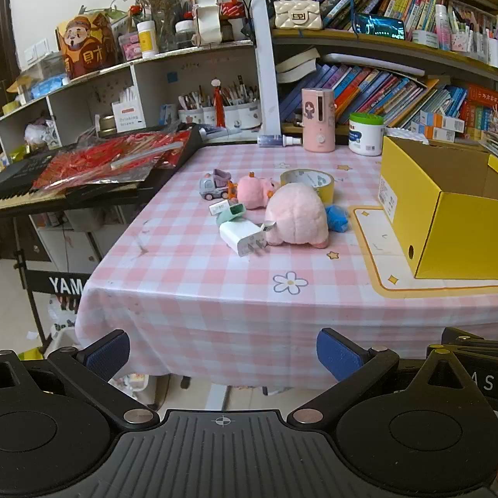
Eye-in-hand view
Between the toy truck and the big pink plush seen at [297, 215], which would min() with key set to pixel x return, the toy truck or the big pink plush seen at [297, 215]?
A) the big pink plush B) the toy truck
B
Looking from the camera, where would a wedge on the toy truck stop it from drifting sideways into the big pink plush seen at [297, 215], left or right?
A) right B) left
A
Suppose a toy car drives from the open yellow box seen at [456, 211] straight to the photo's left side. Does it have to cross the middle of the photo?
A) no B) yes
B
